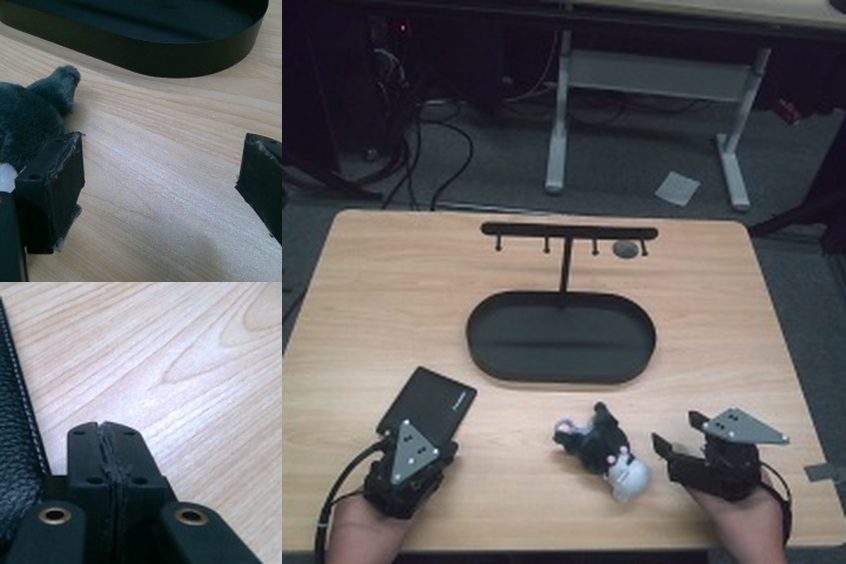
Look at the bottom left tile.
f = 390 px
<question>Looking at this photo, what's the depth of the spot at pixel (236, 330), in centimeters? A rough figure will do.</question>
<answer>17 cm</answer>
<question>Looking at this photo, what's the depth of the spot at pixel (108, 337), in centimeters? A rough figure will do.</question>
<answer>16 cm</answer>
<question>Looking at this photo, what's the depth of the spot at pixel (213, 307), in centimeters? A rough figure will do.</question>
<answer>18 cm</answer>
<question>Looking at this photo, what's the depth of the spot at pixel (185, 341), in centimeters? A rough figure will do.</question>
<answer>16 cm</answer>
